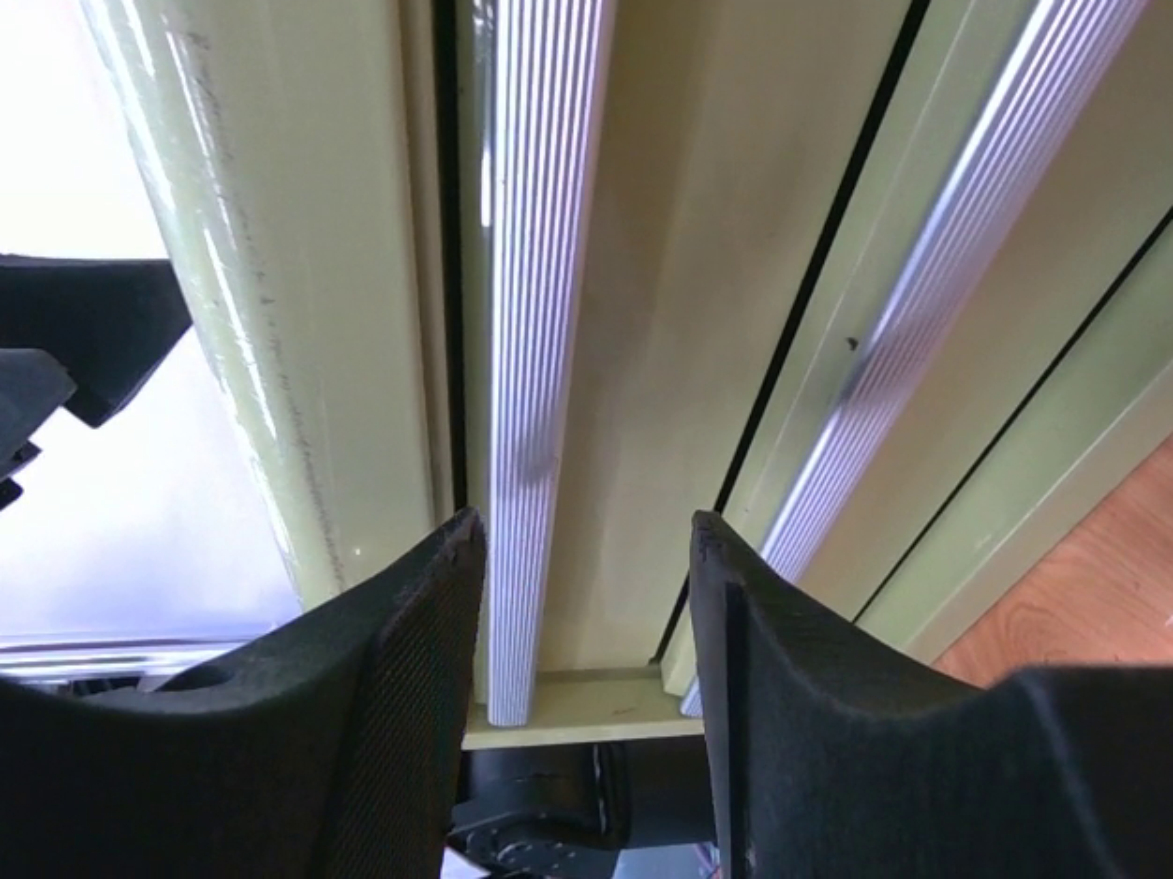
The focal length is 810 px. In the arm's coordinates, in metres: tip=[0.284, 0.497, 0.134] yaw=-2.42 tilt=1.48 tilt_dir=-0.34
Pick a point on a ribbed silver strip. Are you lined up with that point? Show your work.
Ribbed silver strip: pixel (544, 317)
Spot straight below the gripper: (589, 530)
Offset right in the image ≈ 0.041 m, ignoring height (the point only appears left of the landing spot because of the viewpoint)
Offset up in the image ≈ 0.027 m
Image right, in the arm's axes = (cos(yaw), sin(yaw)) = (cos(-2.42), sin(-2.42)) = (-0.751, -0.661)
Image up, in the arm's axes = (-sin(yaw), cos(yaw)) = (0.661, -0.751)
Move = offset right × image right + offset up × image up = 0.041 × (-0.751, -0.661) + 0.027 × (0.661, -0.751) = (-0.013, -0.047) m
New position = tip + move = (0.284, 0.497) + (-0.013, -0.047) = (0.271, 0.450) m
Distance to move = √((-0.013)² + (-0.047)²) = 0.049 m
Lined up (within 0.02 m)? 0.049 ≥ 0.02, so no
